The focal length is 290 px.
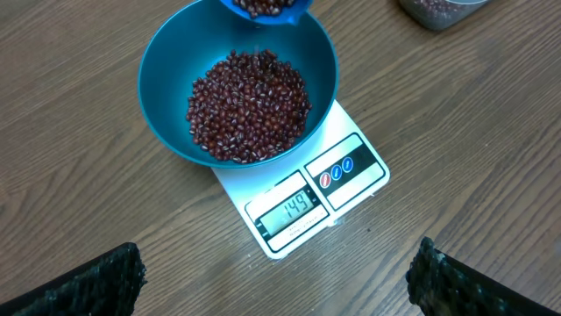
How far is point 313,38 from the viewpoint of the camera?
26.3 centimetres

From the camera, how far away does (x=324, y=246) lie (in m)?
0.292

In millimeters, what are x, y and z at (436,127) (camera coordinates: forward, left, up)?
(325, -177, 36)

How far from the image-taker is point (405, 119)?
329 millimetres

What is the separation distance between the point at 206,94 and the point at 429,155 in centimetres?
25.1

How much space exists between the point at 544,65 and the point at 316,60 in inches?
11.67

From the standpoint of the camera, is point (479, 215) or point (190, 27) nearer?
point (190, 27)

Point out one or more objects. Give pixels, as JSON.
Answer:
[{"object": "clear plastic tub", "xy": [438, 10]}]

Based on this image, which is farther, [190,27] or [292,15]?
[190,27]

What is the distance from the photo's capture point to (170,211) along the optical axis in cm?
30.8

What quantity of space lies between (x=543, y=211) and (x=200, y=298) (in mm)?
366

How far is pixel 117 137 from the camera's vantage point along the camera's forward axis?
1.101 feet

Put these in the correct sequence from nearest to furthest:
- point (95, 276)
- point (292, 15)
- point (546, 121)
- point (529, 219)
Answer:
point (95, 276), point (292, 15), point (529, 219), point (546, 121)

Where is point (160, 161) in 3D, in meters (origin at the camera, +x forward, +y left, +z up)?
(0.325, 0.139, -0.002)

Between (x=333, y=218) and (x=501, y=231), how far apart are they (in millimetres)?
176

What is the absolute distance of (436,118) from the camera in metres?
0.328

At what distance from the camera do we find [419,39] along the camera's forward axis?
1.182 ft

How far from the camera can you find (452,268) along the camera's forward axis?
0.076m
